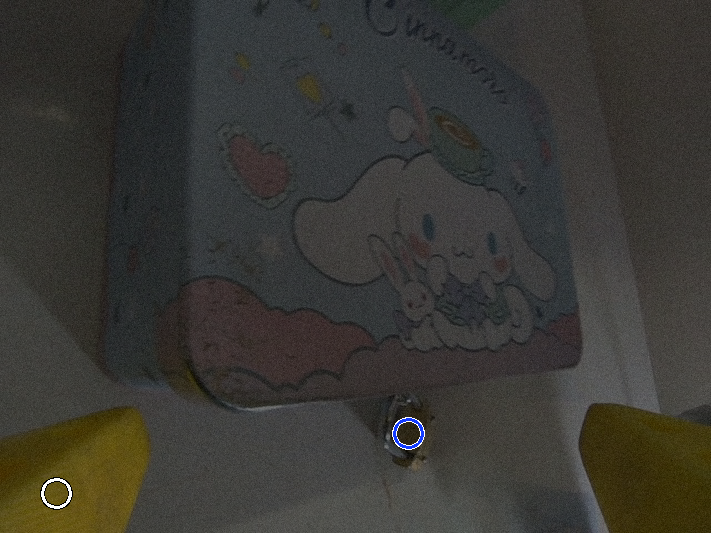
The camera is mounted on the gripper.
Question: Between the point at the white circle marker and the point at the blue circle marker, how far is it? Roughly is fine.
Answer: 14 cm

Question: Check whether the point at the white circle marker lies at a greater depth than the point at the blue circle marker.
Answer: no

